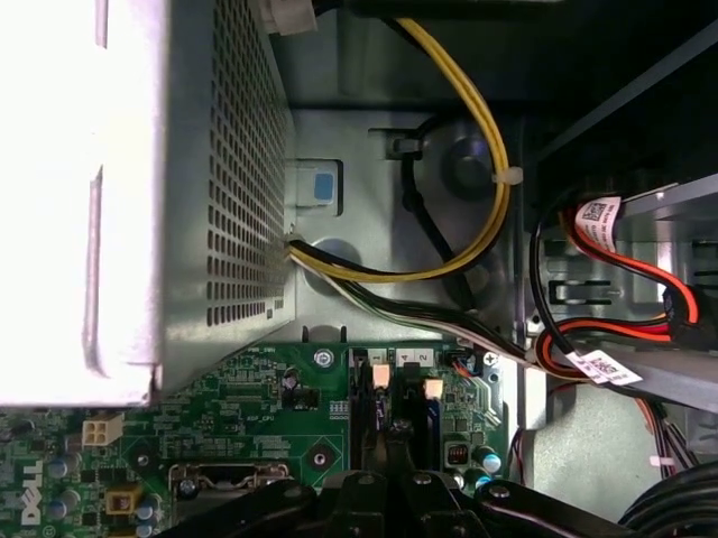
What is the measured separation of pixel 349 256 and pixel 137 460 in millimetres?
127

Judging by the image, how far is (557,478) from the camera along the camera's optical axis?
0.208 metres

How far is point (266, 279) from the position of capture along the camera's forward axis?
0.129 metres

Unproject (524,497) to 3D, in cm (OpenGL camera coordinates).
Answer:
(3.7, -4.9, -9.7)

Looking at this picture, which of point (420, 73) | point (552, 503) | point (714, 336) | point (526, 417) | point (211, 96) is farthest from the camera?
point (526, 417)

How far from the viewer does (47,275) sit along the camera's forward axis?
5.2cm

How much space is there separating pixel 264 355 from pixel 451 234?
0.101 meters

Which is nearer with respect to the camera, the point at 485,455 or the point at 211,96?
the point at 211,96

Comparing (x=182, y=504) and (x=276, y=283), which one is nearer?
(x=276, y=283)

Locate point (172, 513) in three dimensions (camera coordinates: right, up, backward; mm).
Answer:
(-78, -100, -185)

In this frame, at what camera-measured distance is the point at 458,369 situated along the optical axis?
0.604 ft

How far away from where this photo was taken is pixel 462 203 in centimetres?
20.9

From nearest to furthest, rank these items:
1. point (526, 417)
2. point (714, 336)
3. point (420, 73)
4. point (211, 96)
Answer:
point (211, 96) < point (714, 336) < point (420, 73) < point (526, 417)

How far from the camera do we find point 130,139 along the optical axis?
0.172 feet

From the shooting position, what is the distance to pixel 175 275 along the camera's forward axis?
57 millimetres

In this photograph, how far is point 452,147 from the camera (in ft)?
0.687

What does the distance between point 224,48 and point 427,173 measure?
141mm

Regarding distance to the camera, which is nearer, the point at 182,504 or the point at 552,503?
the point at 552,503

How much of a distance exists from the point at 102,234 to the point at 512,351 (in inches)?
6.58

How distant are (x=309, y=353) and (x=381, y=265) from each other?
5.2 centimetres

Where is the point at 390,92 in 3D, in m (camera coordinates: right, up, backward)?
(0.014, 0.079, -0.191)

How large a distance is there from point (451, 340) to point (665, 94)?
0.118 meters

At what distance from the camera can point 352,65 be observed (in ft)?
0.545
